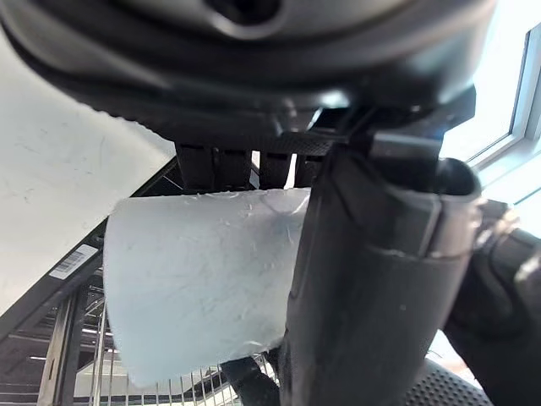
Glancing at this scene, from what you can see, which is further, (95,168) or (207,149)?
(95,168)

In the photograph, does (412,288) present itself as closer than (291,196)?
Yes

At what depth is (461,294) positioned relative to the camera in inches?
2.62

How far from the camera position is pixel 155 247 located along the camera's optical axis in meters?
0.081

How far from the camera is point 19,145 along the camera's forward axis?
18.4 cm

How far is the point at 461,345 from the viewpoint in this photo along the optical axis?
70 millimetres

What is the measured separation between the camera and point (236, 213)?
0.093 metres

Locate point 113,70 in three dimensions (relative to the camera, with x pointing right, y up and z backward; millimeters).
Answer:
(-30, 25, -45)

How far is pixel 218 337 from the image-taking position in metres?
0.091

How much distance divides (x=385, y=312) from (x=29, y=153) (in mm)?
260

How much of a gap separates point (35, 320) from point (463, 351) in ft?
1.476

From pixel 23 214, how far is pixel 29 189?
0.030 m

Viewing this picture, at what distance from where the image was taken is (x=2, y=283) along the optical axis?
0.875 ft

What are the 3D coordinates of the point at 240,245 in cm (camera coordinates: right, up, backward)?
(-1.4, -1.1, -8.7)

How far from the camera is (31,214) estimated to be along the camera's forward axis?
0.224 metres

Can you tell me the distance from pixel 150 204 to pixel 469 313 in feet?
0.337

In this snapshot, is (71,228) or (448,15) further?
(71,228)

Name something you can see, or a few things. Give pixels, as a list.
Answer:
- cup (199,279)
